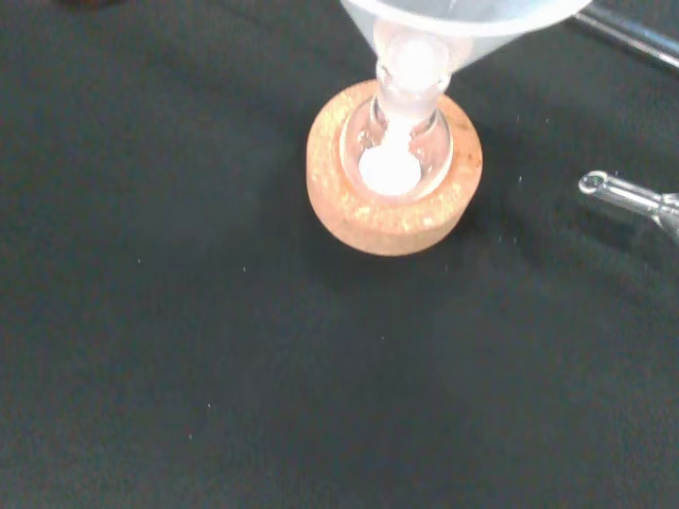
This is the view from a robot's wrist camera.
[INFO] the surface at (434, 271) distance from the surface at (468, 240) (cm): 2.4
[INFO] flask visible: Yes
